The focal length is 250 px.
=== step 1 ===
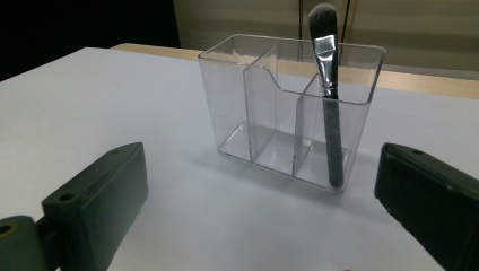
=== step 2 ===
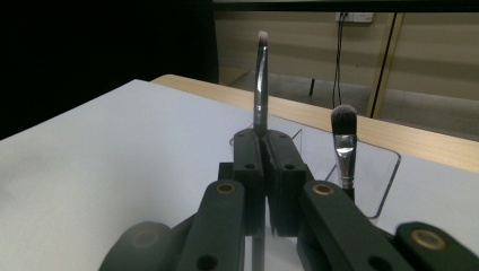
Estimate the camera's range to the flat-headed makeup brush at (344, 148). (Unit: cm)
20.4 centimetres.
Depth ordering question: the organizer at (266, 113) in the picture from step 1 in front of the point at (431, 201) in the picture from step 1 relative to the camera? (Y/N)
N.
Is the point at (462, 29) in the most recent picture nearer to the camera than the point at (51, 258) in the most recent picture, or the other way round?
The point at (51, 258) in the most recent picture.
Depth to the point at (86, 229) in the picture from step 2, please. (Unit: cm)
28.5 centimetres.
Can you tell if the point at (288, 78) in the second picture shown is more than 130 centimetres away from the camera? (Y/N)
Y.
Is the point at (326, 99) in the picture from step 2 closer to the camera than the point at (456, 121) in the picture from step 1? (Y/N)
N.
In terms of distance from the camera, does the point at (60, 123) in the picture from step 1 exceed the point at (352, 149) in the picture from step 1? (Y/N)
Y.
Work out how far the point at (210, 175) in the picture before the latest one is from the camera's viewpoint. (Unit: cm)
22.8 centimetres.
